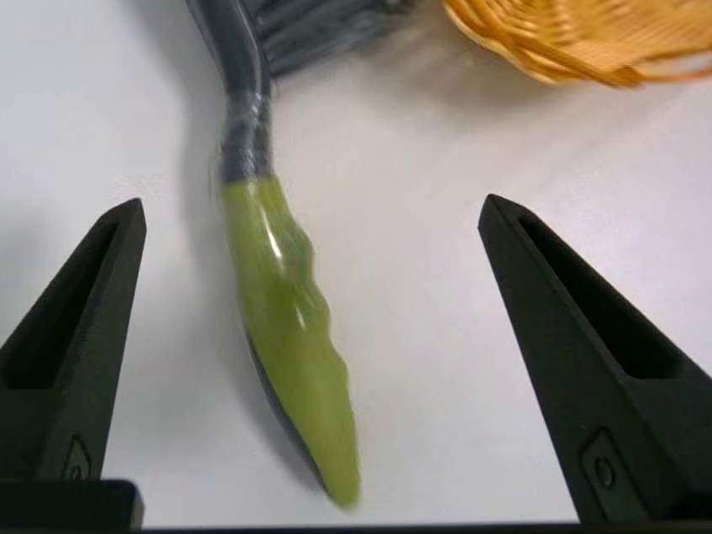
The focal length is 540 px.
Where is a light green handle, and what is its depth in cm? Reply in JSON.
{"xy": [282, 302], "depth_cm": 17.6}
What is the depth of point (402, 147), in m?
0.207
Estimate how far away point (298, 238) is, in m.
0.182
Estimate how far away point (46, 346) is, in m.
0.083
